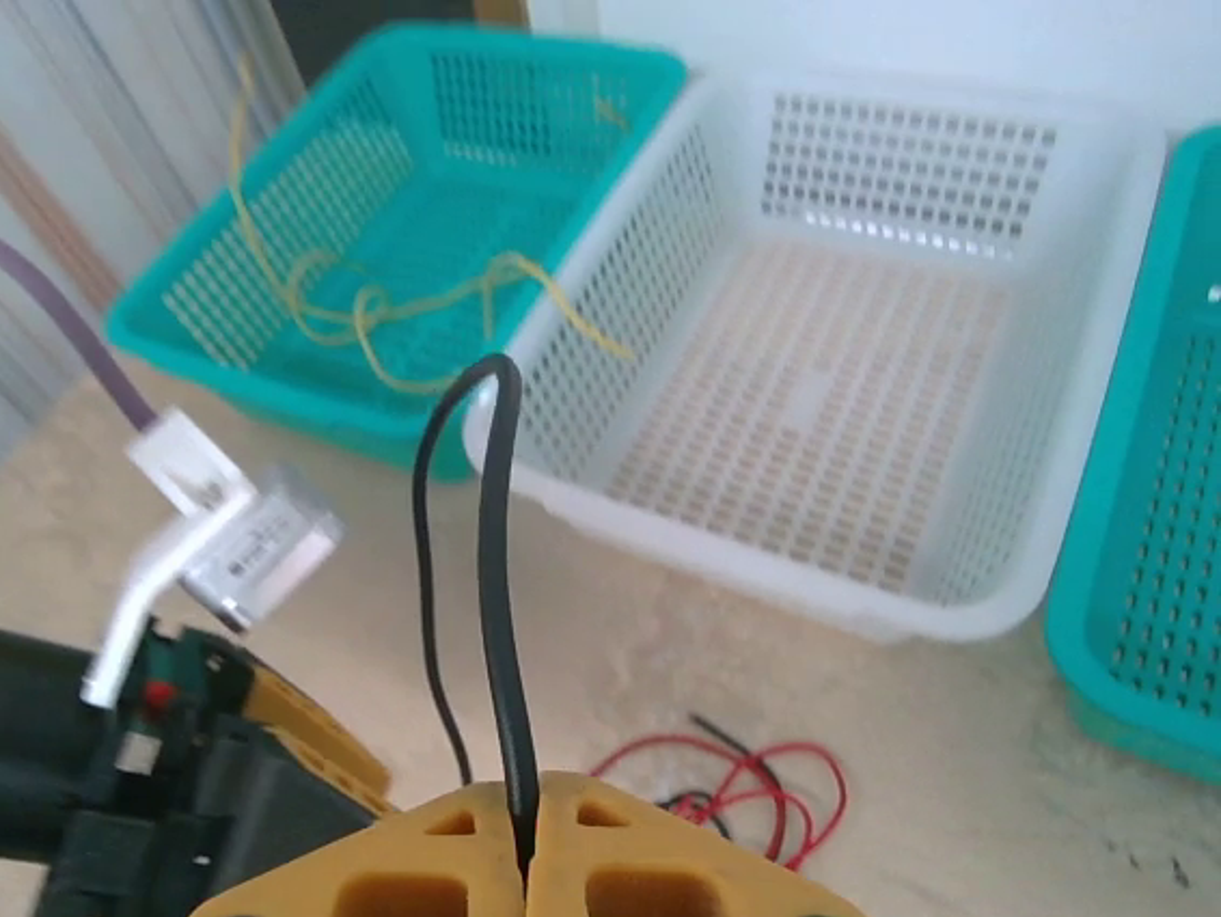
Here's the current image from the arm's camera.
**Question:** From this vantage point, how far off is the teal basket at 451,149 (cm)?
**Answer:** It's about 69.7cm away.

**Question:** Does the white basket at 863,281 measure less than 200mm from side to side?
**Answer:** No

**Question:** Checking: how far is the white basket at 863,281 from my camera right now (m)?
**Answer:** Estimated at 0.555m.

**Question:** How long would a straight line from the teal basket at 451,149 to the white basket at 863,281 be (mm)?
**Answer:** About 349mm.

